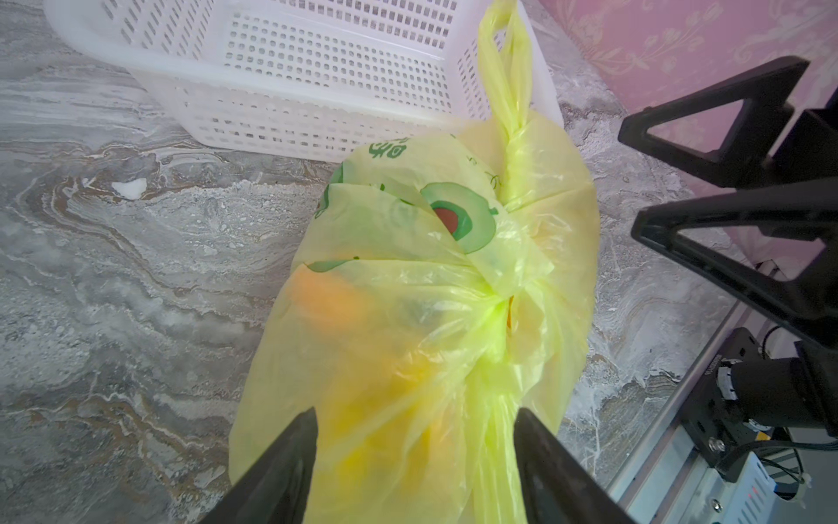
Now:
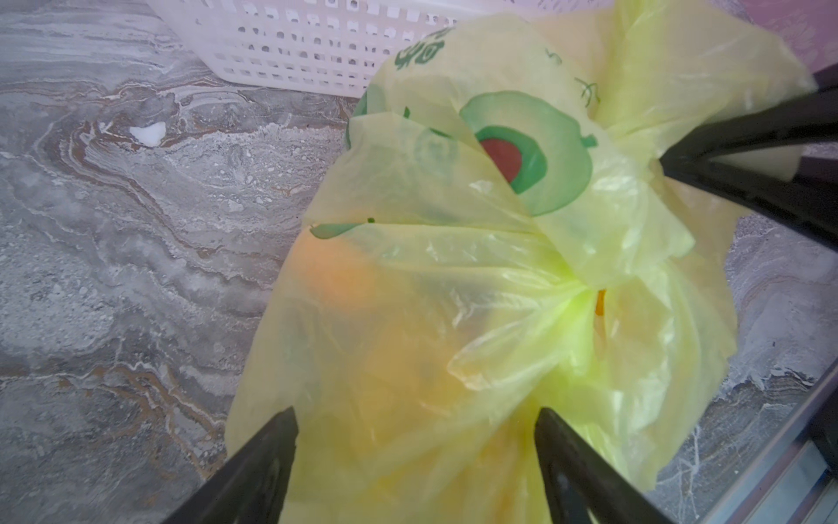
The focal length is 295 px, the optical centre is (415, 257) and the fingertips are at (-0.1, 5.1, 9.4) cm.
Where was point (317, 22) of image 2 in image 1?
[289, 112]
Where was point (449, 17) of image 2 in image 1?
[389, 117]
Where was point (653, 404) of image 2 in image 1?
[537, 371]
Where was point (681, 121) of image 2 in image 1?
[545, 200]
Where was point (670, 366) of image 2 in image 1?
[545, 347]
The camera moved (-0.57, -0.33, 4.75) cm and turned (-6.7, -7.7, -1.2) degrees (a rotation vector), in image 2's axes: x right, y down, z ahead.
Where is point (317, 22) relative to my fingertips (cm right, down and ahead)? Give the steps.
Match in image 1: (289, 112)
Lens distortion: small
With the camera's turn undone = (289, 112) rotated by (6.7, 7.7, 1.2) degrees = (330, 72)
Parallax in y = 72 − 22 = 50 px
Pixels from centre = 72 − 257 = -185 px
Depth = (focal length × move down − pixels from centre × move ahead) ÷ parallax = (295 × (-0.33) − (-185) × 4.75) ÷ 50 = (-97.35 − (-878.75)) ÷ 50 = 781.4 ÷ 50 = 15.6 cm
Right of the camera ≈ -5.2 cm
Down from the camera ≈ -11.6 cm
Offset = (right, down, depth) − fingertips = (-5.2, -11.6, 15.6) − (-0.1, 5.1, 9.4) = (-5.1, -16.7, 6.2) cm
Between the fingers? no
